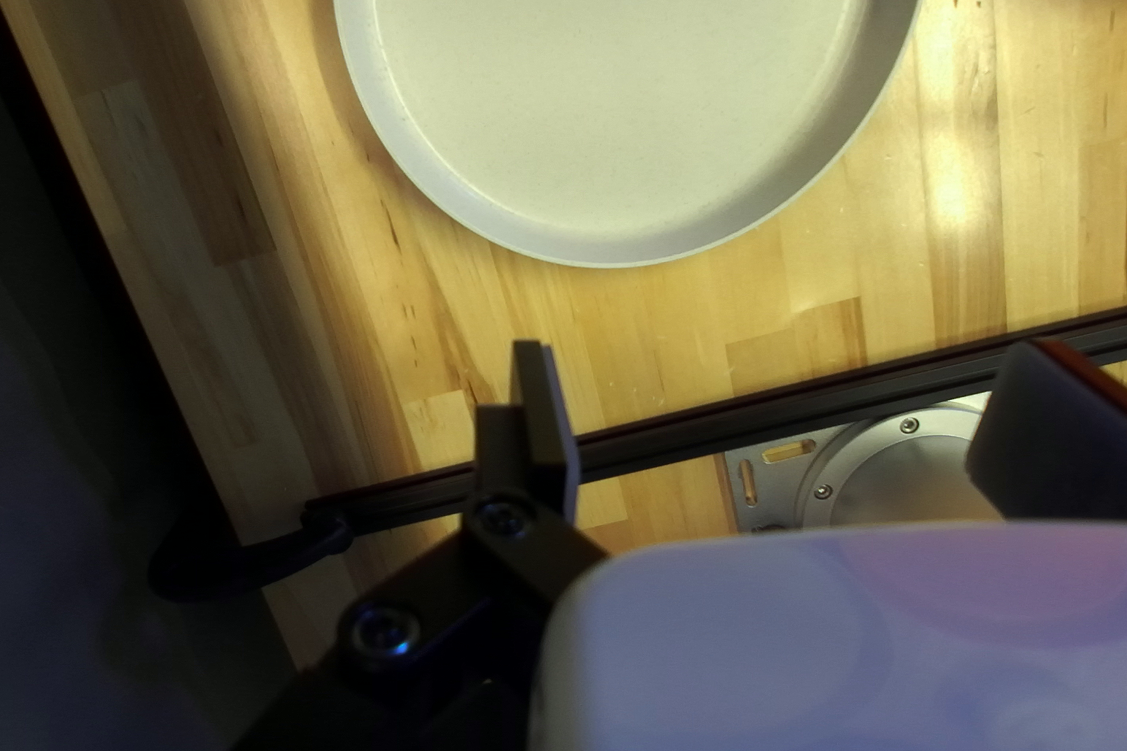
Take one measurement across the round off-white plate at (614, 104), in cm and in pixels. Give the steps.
Physical span ≈ 22.3 cm
Opposite edges: (368, 114), (867, 114)
Apparent span = 867 - 368 = 499 px
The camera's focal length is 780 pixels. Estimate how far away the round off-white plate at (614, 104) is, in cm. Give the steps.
Depth = focal length × physical span / apparent span = 780 × 22.3 / 499 = 34.9 cm
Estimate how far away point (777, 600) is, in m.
0.072
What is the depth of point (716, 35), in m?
0.350
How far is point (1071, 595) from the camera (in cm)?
7.1
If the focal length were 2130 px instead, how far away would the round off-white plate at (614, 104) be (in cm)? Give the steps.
Depth = focal length × physical span / apparent span = 2130 × 22.3 / 499 = 95.2 cm
